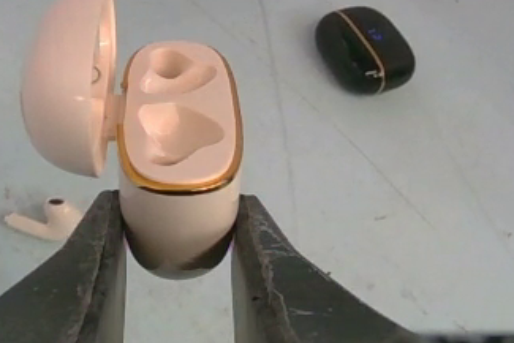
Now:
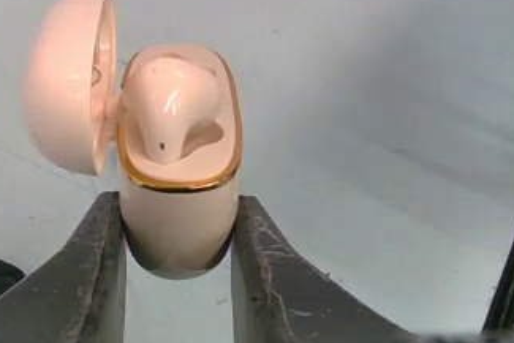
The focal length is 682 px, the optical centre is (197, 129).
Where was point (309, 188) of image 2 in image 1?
[497, 128]
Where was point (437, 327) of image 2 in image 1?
out of view
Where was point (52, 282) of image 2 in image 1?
on the gripper
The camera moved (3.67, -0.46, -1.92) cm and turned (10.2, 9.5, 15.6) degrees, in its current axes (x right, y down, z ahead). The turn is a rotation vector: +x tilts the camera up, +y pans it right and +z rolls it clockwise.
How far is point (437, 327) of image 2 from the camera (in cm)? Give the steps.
Match in image 1: out of view, so can't triangulate
Depth by eye ≈ 33.5 cm
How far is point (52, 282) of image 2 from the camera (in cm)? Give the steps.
Match in image 1: it moves with the camera, so can't triangulate
Depth by eye ≈ 9.7 cm
